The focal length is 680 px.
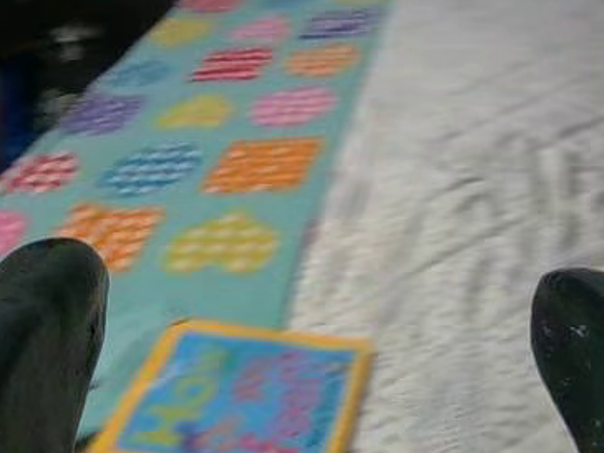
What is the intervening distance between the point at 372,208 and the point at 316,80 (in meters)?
0.372

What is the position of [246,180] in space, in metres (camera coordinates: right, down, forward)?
(-0.068, -0.056, 0.818)

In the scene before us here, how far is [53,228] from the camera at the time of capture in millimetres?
785

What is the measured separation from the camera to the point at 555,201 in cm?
68.6

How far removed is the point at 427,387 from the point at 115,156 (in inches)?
22.90

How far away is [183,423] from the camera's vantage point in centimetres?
49.8

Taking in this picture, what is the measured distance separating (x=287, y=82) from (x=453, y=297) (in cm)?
55.7

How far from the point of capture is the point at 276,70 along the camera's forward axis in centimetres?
108.6

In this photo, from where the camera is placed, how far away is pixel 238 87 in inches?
41.66

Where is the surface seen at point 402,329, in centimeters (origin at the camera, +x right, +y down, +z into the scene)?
(8.4, 8.7, 56.8)

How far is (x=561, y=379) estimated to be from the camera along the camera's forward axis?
0.304ft

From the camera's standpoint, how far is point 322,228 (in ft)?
2.331

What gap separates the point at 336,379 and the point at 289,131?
460 millimetres

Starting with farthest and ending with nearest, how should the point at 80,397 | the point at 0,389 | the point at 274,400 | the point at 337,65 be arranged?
1. the point at 337,65
2. the point at 274,400
3. the point at 80,397
4. the point at 0,389

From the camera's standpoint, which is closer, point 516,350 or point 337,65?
point 516,350

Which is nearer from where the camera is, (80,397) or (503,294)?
(80,397)

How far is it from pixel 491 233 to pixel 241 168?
329 mm

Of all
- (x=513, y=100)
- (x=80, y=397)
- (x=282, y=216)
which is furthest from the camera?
(x=513, y=100)

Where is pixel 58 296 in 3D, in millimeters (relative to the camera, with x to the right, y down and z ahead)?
(-30, 9, 82)

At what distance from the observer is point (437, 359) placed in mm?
533

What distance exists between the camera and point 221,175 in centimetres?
83.5

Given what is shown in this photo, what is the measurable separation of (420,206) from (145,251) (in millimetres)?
298

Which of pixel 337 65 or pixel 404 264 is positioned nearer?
pixel 404 264
